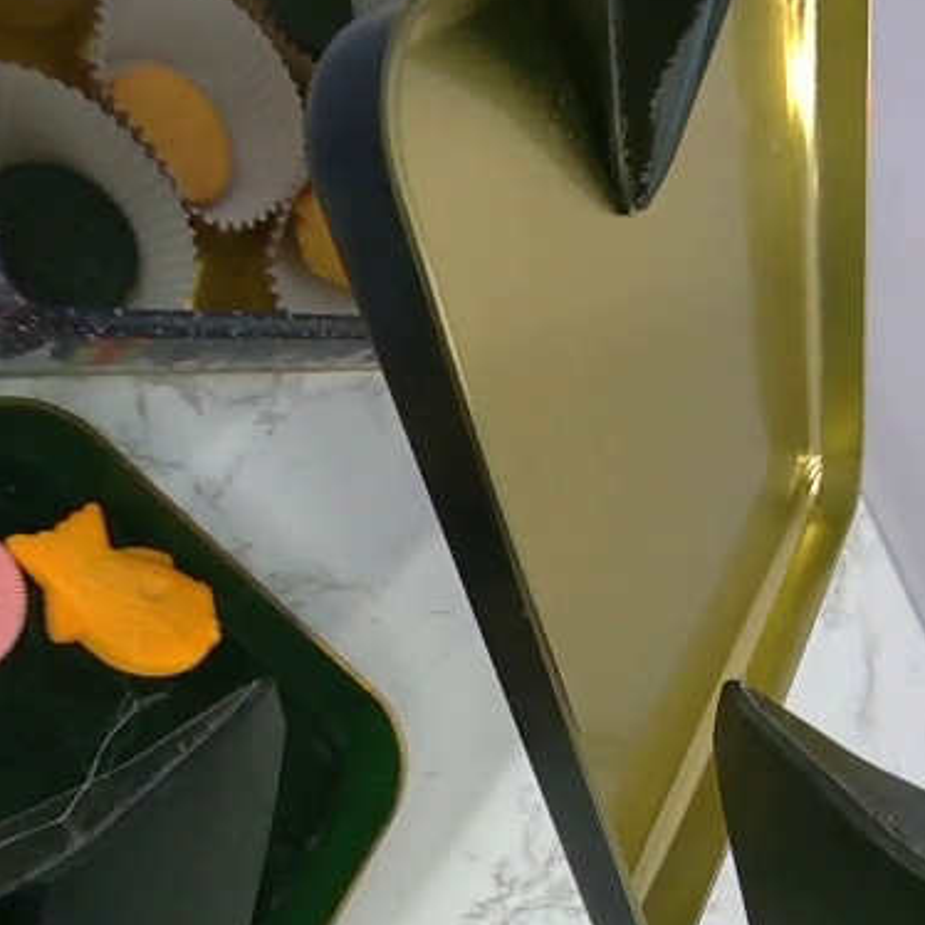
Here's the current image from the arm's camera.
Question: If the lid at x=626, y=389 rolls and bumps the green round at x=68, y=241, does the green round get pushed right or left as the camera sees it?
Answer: left

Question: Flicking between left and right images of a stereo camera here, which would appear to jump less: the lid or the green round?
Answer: the green round

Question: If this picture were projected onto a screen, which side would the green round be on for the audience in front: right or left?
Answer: left

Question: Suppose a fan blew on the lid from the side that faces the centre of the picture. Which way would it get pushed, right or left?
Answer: right

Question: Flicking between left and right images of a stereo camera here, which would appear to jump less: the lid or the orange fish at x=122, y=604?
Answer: the orange fish

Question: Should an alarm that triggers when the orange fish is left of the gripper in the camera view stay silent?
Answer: no

